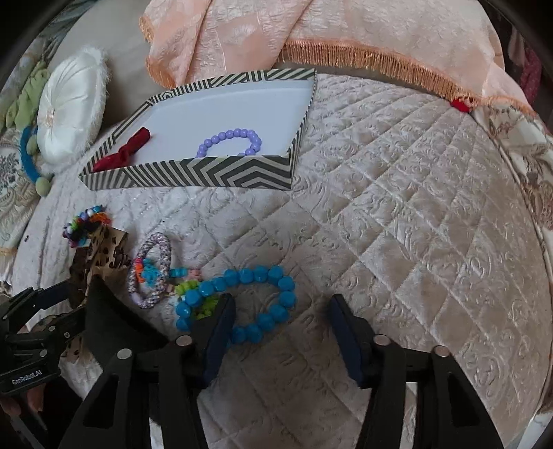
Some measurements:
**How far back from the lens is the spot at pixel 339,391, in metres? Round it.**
0.09 meters

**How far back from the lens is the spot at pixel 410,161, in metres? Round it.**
0.17 meters

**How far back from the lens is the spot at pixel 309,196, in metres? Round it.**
0.16 meters

